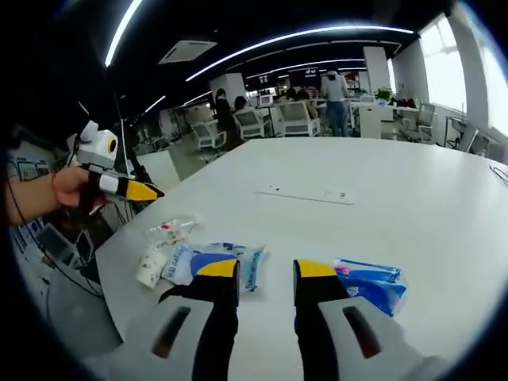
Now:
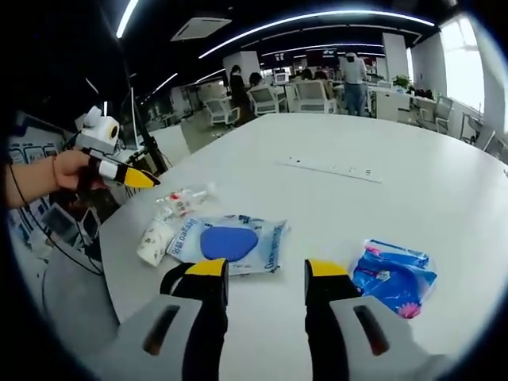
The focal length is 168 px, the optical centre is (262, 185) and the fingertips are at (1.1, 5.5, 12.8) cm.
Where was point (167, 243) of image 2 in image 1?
[161, 268]
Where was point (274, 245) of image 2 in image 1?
[253, 268]
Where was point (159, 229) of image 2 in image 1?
[154, 256]
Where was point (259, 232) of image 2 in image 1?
[241, 258]
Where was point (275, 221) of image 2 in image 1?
[254, 247]
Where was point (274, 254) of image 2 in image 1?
[253, 276]
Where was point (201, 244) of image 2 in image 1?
[191, 268]
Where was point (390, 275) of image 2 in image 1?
[359, 290]
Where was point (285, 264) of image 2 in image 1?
[264, 283]
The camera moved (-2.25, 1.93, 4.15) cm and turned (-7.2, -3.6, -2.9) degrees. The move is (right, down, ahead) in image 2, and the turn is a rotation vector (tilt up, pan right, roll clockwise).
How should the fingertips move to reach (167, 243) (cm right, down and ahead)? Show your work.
Same point in image 1: (161, 268)
Lens distortion: too large to triangulate
Estimated depth ≈ 26.3 cm
Right of the camera ≈ -17.7 cm
Down from the camera ≈ 10.8 cm
Offset = (right, down, depth) - fingertips = (-17.7, 10.8, 26.3) - (1.1, 5.5, 12.8) = (-18.8, 5.3, 13.5) cm
Between the fingers? no
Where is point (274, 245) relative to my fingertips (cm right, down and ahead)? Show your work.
Same point in image 1: (253, 268)
Lens distortion: too large to triangulate
Estimated depth ≈ 23.7 cm
Right of the camera ≈ 1.8 cm
Down from the camera ≈ 8.9 cm
Offset = (right, down, depth) - fingertips = (1.8, 8.9, 23.7) - (1.1, 5.5, 12.8) = (0.7, 3.4, 10.9) cm
Between the fingers? no
